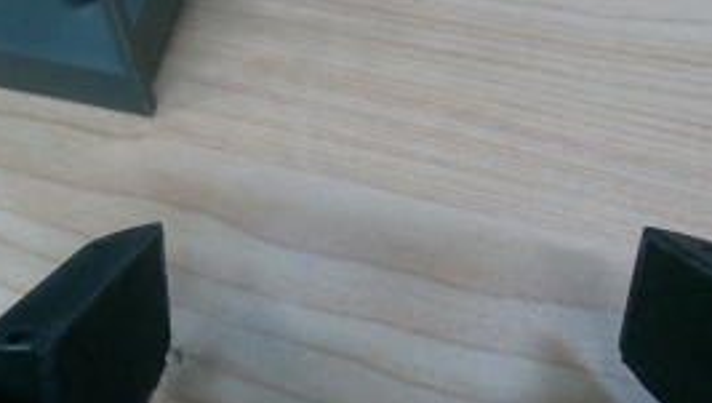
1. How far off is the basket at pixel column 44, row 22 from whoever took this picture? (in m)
Looks like 0.132 m.
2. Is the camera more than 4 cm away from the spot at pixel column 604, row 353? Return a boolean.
true
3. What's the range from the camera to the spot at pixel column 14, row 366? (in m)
Roughly 0.059 m from the viewpoint.
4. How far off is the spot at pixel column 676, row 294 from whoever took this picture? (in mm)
Looks like 81 mm.
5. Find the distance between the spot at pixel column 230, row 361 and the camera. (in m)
Estimated at 0.105 m.
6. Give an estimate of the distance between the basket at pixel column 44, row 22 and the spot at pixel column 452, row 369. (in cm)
Around 11.7 cm, point to point.
